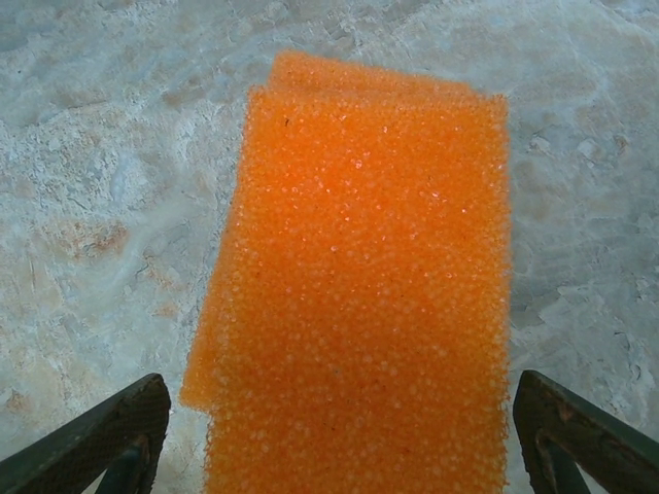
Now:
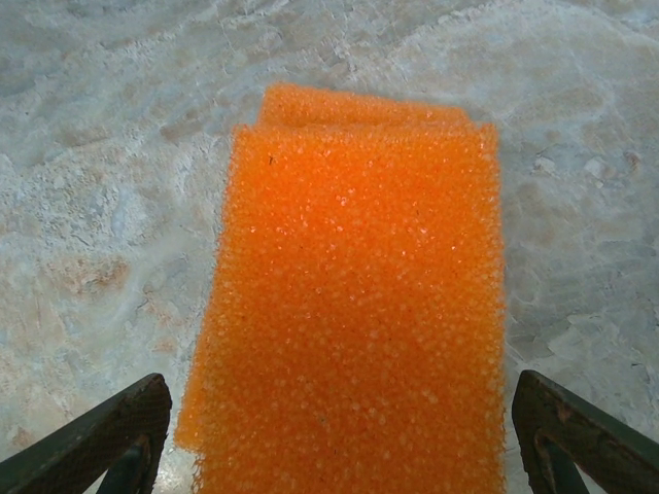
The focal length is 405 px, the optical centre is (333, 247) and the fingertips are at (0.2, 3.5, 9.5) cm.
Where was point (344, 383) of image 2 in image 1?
[357, 337]
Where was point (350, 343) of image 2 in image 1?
[363, 299]
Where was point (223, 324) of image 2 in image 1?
[238, 280]
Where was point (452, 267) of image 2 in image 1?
[462, 229]
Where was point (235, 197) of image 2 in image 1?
[250, 156]
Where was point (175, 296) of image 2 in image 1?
[176, 262]
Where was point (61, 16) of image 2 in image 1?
out of view
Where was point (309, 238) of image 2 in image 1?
[324, 198]
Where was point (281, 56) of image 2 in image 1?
[287, 26]
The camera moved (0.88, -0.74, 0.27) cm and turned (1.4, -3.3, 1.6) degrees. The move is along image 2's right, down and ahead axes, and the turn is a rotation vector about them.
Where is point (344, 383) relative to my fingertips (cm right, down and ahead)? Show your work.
In image 1: (357, 337)
Lens distortion: small
Without the rotation = (357, 337) rotated by (-1.4, 3.3, -1.6) degrees = (383, 347)
Shift in x = 383 - 344 = 39 px
Pixels from centre = 383 - 333 = 50 px
Depth = (focal length * move right - pixels from centre * move ahead) / shift = (405 * 0.88 - 50 * 0.27) / 39 = (356.4 - 13.5) / 39 = 342.9 / 39 = 8.8 cm
Right of the camera = (x - centre x) * depth / focal length = (344 - 333) * 8.8 / 405 = 0.2 cm
Down from the camera = (y - centre y) * depth / focal length = (383 - 247) * 8.8 / 405 = 3.0 cm
Offset = (right, down, depth) - fingertips = (0.2, 3.0, 8.8) - (0.2, 3.5, 9.5) = (0.0, -0.5, -0.7) cm
Between the fingers? yes
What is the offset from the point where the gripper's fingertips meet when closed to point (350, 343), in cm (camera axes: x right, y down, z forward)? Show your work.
In image 1: (363, 299)
Lens distortion: small
Without the rotation = (363, 299) rotated by (-1.4, 3.3, -1.6) degrees = (388, 308)
Shift in x = 388 - 350 = 38 px
Pixels from centre = 388 - 333 = 55 px
Depth = (focal length * move right - pixels from centre * move ahead) / shift = (405 * 0.88 - 55 * 0.27) / 38 = (356.4 - 14.85) / 38 = 341.55 / 38 = 9.0 cm
Right of the camera = (x - centre x) * depth / focal length = (350 - 333) * 9.0 / 405 = 0.4 cm
Down from the camera = (y - centre y) * depth / focal length = (343 - 247) * 9.0 / 405 = 2.1 cm
Offset = (right, down, depth) - fingertips = (0.4, 2.1, 9.0) - (0.2, 3.5, 9.5) = (0.2, -1.4, -0.5) cm
Between the fingers? maybe
